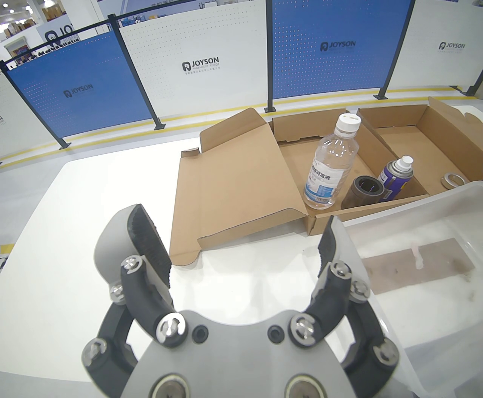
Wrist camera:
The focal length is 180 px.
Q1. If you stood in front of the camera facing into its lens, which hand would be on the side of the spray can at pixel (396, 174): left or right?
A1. left

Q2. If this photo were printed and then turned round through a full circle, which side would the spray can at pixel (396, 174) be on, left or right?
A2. right

